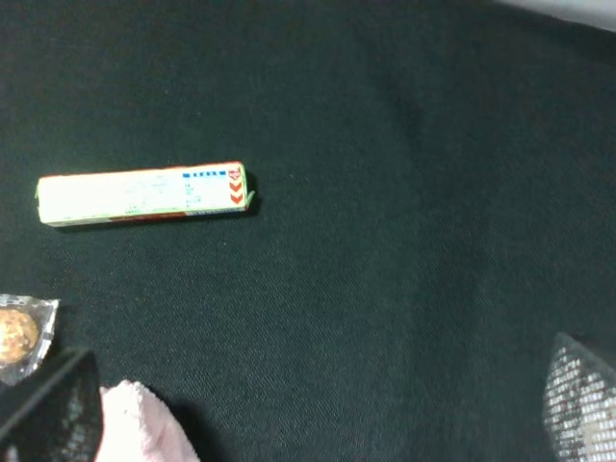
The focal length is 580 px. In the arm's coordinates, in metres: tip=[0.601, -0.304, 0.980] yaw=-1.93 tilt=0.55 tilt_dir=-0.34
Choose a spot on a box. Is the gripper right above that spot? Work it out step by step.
Box: pixel (143, 195)
Where the gripper would land: (316, 346)
Error right in the picture: about -0.110 m
Error up in the picture: about 0.096 m
Picture right, in the arm's axes = (cos(yaw), sin(yaw)) = (cos(-1.93), sin(-1.93)) = (-0.352, -0.936)
Picture up, in the arm's axes = (-sin(yaw), cos(yaw)) = (0.936, -0.352)
Move = error right * picture right + error up * picture up = -0.110 * (-0.352, -0.936) + 0.096 * (0.936, -0.352) = (0.129, 0.069) m
New position = tip + move = (0.601, -0.304) + (0.129, 0.069) = (0.730, -0.235) m
Distance to move = sqrt(0.129^2 + 0.069^2) = 0.146 m
Lined up (within 0.02 m)? 0.146 >= 0.02, so no
